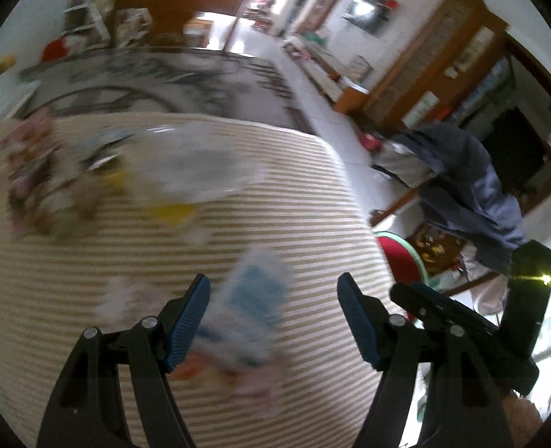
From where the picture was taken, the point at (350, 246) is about 12.0 in away.
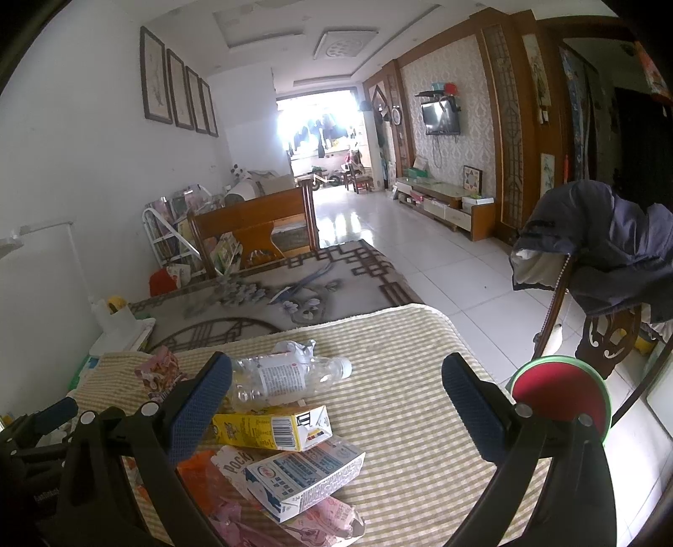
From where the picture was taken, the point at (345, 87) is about 163.6 in away.
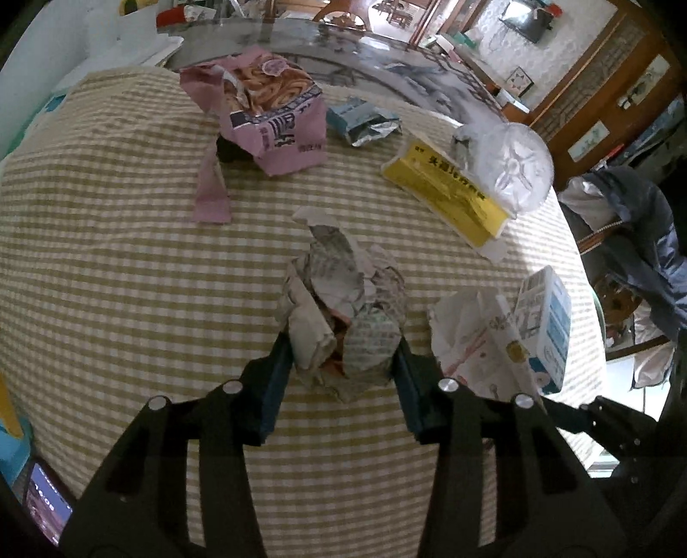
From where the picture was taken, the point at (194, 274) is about 5.7 in away.
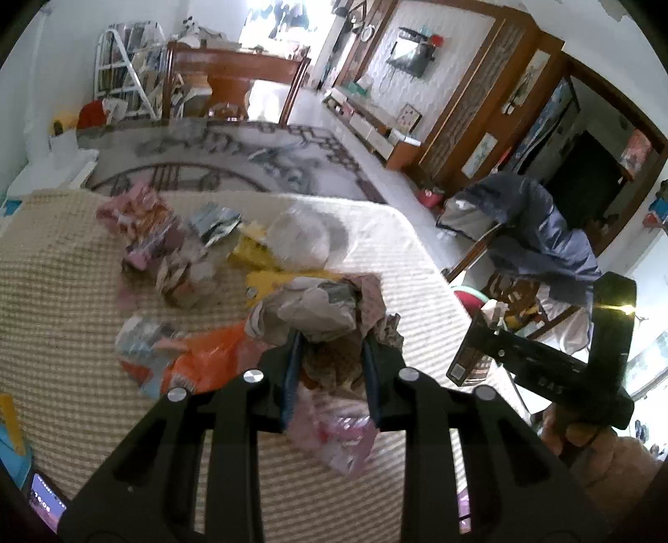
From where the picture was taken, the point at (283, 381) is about 3.1 in away.
